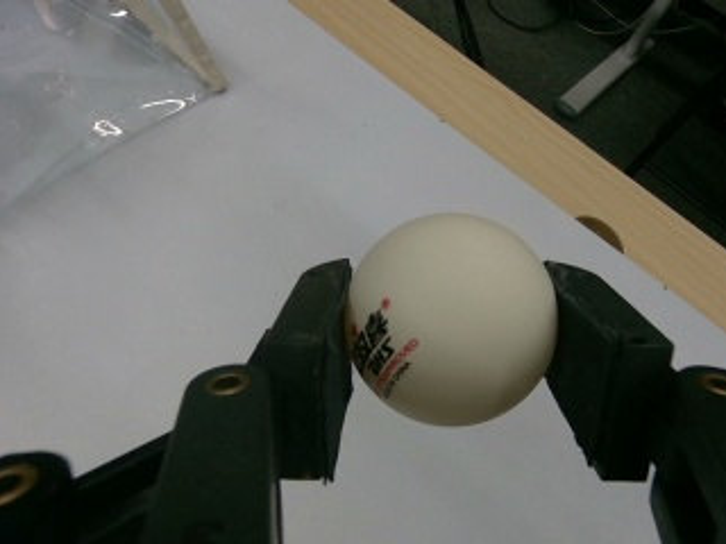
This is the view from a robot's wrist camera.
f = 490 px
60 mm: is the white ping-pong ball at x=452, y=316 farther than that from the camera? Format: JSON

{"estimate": true}

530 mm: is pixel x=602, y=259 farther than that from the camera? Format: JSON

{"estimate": false}

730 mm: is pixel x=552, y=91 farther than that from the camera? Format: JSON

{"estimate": true}

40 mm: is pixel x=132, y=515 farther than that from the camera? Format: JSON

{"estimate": true}

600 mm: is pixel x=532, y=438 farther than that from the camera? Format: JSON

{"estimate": false}

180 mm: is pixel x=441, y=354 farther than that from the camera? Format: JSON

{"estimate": false}

